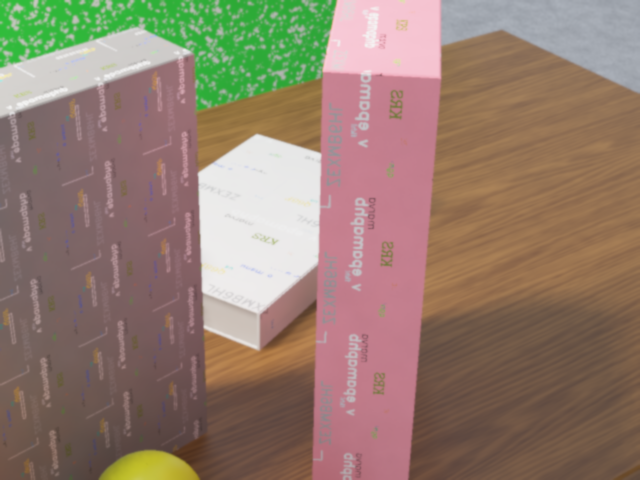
By my estimate, the point at (399, 116) is 56.0 cm from the camera.
The depth offset of the point at (482, 42) relative to the point at (23, 447) is 70.6 cm.
Given the point at (37, 47) and the point at (386, 458), the farther one from the lens is the point at (37, 47).
From the lens, the point at (125, 350) is about 70.5 cm away.
In camera coordinates, the point at (71, 440) has a depth of 70.2 cm.
As the crow flies, the point at (386, 458) to the point at (71, 440) is 18.6 cm.
